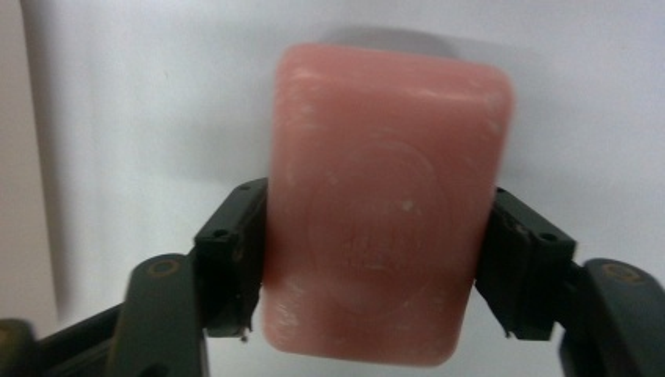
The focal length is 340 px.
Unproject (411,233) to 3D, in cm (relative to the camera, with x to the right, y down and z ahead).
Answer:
(1.7, 0.9, 7.2)

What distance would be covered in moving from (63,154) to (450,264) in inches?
4.53

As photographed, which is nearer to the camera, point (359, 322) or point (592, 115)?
point (359, 322)

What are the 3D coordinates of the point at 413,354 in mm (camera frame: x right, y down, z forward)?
(18, 37, 76)

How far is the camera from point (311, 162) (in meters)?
0.068

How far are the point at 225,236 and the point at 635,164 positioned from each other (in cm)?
11.8

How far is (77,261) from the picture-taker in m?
0.114

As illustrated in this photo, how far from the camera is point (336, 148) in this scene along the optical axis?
6.7cm

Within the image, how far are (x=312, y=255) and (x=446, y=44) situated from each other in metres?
0.067

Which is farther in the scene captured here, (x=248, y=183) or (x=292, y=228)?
(x=248, y=183)

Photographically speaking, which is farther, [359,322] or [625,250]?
[625,250]

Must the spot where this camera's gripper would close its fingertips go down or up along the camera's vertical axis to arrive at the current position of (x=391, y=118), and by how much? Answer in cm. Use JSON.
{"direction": "up", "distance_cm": 2.0}

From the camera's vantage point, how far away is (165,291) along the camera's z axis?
5.7 cm

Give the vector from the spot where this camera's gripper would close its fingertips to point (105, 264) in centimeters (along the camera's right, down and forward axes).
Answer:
(-8.5, 1.9, 0.1)

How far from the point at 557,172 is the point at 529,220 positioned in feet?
0.139

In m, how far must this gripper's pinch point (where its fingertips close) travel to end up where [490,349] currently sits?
0.070

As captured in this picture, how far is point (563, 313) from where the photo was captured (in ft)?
0.210

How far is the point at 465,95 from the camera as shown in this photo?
64mm

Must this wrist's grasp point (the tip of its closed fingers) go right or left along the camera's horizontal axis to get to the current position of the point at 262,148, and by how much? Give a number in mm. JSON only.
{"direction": "left", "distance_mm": 30}

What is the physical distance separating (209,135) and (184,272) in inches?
2.01

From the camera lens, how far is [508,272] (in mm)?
70

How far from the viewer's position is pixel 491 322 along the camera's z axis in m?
0.117

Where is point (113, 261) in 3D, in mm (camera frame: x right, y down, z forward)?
(-73, 25, 113)

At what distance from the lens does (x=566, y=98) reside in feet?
0.315

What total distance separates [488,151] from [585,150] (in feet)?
0.182
